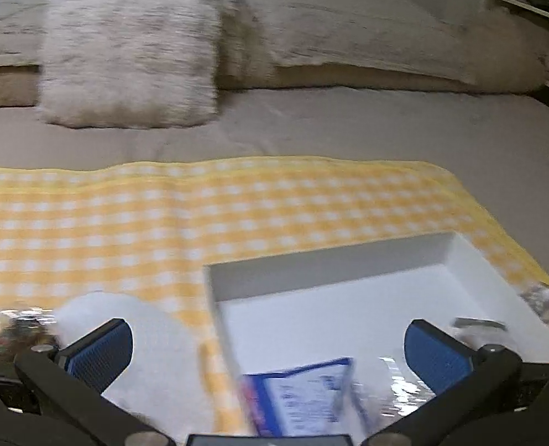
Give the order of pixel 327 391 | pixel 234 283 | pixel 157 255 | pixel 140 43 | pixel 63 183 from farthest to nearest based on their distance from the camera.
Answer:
pixel 140 43
pixel 63 183
pixel 157 255
pixel 234 283
pixel 327 391

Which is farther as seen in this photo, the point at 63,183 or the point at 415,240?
the point at 63,183

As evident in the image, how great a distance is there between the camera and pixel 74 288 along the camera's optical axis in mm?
395

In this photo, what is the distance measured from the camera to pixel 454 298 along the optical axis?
449mm

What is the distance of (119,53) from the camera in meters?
0.655

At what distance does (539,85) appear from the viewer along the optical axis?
4.133ft

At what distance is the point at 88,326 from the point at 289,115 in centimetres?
66.2

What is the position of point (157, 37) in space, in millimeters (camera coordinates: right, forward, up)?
(-209, 667, 333)

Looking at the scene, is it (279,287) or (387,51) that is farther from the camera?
(387,51)

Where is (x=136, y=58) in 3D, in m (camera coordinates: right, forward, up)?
(-0.244, 0.664, 0.292)

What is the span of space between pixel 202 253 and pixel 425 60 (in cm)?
92.3

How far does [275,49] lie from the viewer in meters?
0.906

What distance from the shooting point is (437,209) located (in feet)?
2.009

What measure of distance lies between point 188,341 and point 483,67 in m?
1.269

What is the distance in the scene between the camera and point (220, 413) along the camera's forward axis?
306 mm

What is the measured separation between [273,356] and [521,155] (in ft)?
2.684

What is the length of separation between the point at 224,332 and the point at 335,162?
0.396 metres

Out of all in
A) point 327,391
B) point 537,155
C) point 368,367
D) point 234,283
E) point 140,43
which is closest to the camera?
point 327,391

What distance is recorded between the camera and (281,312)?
1.329 feet

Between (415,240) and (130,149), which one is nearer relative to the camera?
(415,240)

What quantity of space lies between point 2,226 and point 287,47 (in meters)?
0.728

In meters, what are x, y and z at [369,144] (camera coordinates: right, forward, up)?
(0.182, 0.768, 0.150)

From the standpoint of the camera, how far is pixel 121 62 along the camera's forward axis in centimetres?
65.9
